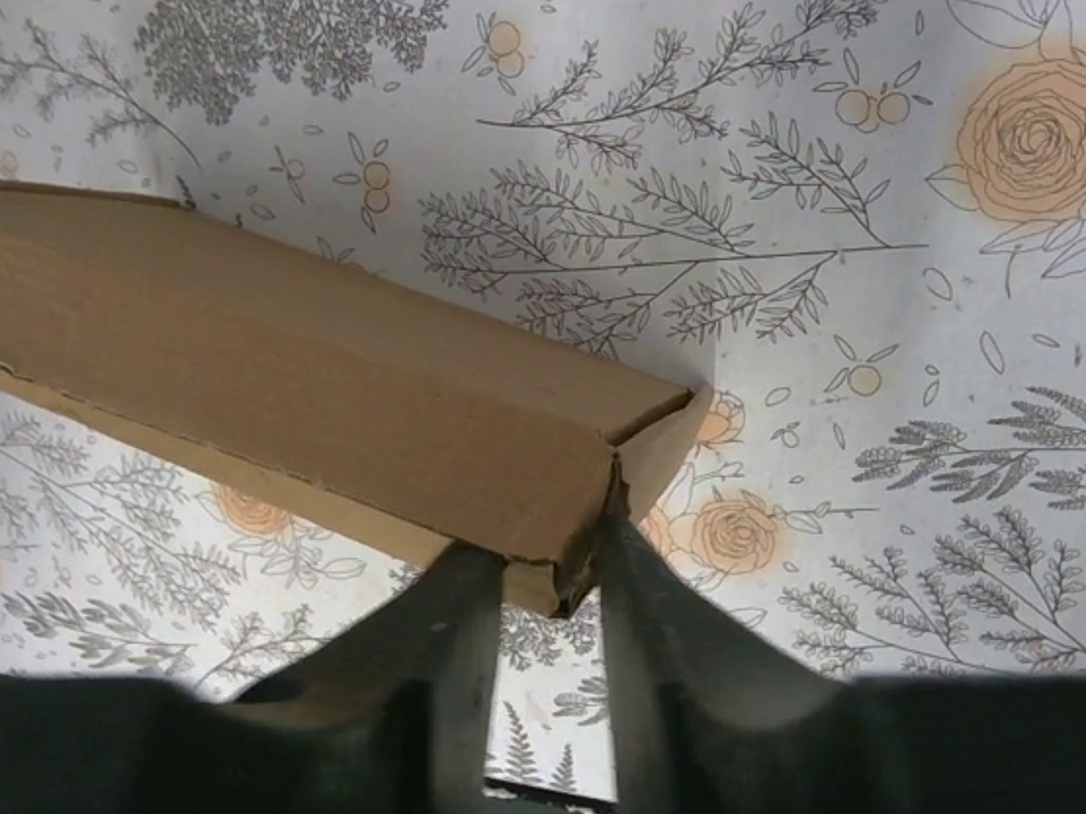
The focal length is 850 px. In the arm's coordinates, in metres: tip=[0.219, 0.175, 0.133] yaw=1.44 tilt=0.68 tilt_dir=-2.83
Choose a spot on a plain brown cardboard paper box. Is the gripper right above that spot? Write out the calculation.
Plain brown cardboard paper box: at (421, 425)
Spot straight below the gripper: (549, 534)
Gap right in the image ≈ -0.024 m
Gap up in the image ≈ 0.018 m
Image right, in the arm's axes = (cos(yaw), sin(yaw)) = (cos(1.44), sin(1.44)) = (0.130, 0.991)
Image up, in the arm's axes = (-sin(yaw), cos(yaw)) = (-0.991, 0.130)
Move = gap right × image right + gap up × image up = -0.024 × (0.130, 0.991) + 0.018 × (-0.991, 0.130) = (-0.021, -0.021) m
Goal = tip + move = (0.219, 0.175) + (-0.021, -0.021) = (0.198, 0.154) m
Length of the move = √((-0.021)² + (-0.021)²) = 0.030 m
Lined up (within 0.02 m)? 0.030 ≥ 0.02, so no
